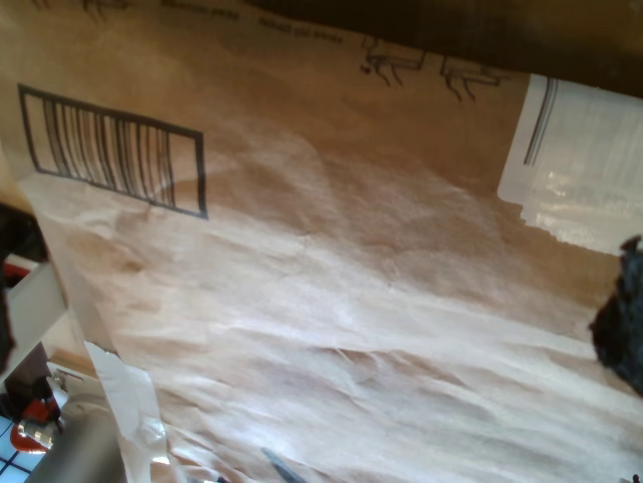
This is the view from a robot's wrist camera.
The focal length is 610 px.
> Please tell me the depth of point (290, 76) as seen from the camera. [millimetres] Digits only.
189
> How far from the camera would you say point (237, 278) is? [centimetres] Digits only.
26.1
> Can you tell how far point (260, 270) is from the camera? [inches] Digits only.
9.8
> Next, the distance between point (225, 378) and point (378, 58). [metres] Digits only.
0.235
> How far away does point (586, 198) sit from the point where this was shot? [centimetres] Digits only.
17.6
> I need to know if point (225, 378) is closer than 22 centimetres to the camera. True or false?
False
